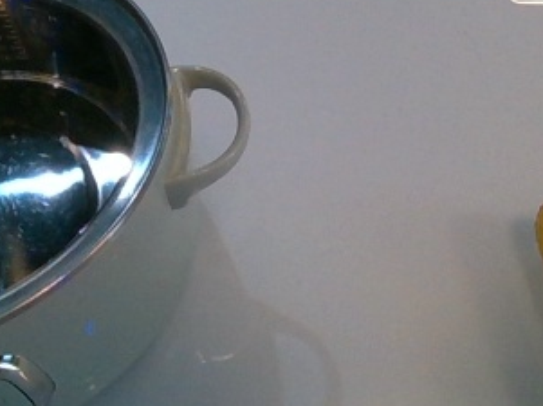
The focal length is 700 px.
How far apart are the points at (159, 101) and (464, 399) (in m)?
0.265
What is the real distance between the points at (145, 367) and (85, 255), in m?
0.127
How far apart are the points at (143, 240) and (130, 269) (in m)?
0.015
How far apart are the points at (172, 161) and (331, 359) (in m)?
0.163
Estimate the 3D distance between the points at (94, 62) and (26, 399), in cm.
17.1
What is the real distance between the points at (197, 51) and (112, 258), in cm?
11.3
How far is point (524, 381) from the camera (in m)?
0.407
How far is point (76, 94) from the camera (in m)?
0.457
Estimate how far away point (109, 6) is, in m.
0.393
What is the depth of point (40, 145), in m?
0.458
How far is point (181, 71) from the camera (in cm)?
37.0
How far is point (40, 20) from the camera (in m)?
0.426
